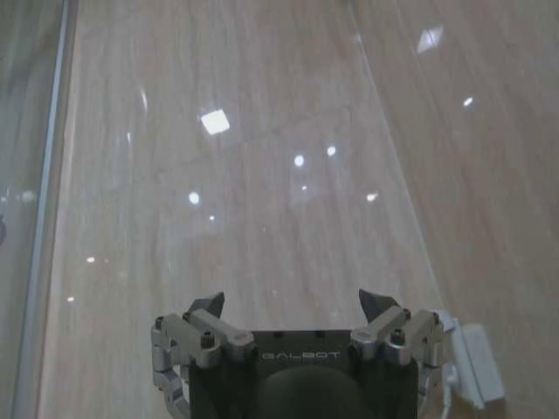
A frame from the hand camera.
What depth does the camera see point column 117, row 167 at?
A. 17 in
B. 36 in
=> B.
How far is point column 117, row 167 to point column 259, row 157?
A. 9 in
B. 19 in
=> B.
How far does point column 180, row 185 lie from the point of view of this shot?
A. 5 in
B. 9 in
C. 34 in
D. 18 in
=> C.
Point column 540, row 203 further away than point column 324, row 207?
A. Yes
B. No
=> B.
